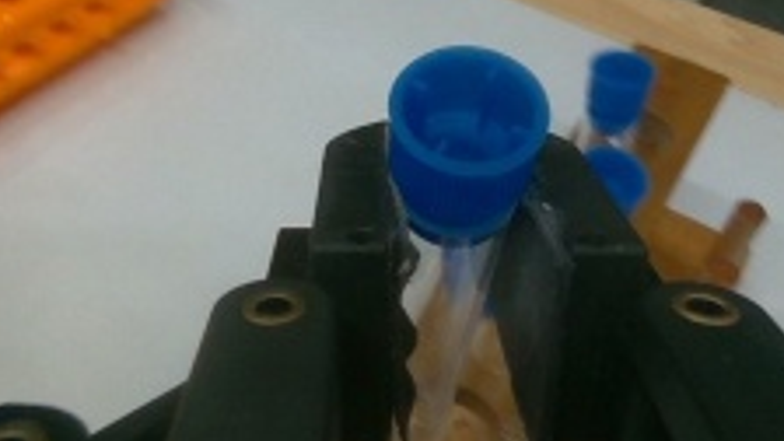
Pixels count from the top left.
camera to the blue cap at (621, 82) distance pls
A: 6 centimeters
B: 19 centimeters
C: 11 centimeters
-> B: 19 centimeters
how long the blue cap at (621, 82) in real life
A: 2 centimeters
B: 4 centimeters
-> A: 2 centimeters
